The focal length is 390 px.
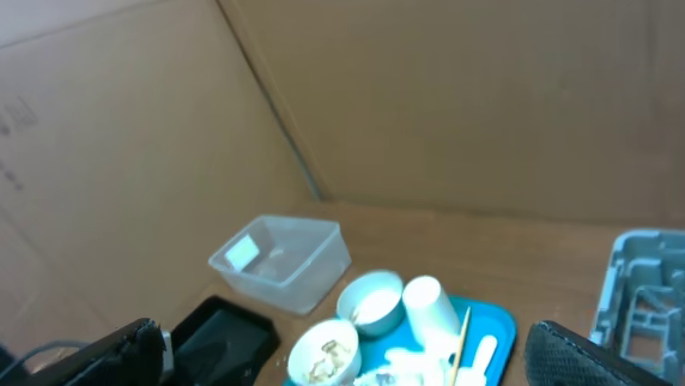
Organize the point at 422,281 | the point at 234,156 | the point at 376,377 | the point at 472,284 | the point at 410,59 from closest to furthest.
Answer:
the point at 376,377
the point at 422,281
the point at 472,284
the point at 410,59
the point at 234,156

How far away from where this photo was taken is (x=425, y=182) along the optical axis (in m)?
0.862

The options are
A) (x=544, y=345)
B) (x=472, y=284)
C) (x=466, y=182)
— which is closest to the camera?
(x=544, y=345)

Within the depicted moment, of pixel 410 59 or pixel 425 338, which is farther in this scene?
pixel 410 59

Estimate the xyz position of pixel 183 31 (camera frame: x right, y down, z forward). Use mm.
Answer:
(-371, -377, 910)

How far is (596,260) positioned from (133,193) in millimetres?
896

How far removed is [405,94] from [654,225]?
0.462 meters

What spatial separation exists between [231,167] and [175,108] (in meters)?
0.199

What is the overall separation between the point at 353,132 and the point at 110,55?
0.544m

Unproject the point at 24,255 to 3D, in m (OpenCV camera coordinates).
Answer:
(-0.602, 0.119, 0.730)

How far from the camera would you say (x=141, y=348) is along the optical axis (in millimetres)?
85

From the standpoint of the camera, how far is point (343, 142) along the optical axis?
0.971 m

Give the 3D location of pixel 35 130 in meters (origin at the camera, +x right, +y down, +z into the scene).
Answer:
(-0.584, -0.120, 0.736)

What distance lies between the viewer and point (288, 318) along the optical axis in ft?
2.546

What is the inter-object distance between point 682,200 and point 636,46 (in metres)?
0.234

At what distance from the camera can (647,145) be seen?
0.532 metres

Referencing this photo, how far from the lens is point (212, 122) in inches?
38.23

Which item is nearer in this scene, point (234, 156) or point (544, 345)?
point (544, 345)

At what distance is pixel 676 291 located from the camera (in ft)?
1.516

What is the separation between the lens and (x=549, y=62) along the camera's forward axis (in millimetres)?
554

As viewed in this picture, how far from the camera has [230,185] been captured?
3.351ft

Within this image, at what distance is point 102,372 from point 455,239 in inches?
29.54

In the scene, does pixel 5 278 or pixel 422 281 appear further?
pixel 5 278
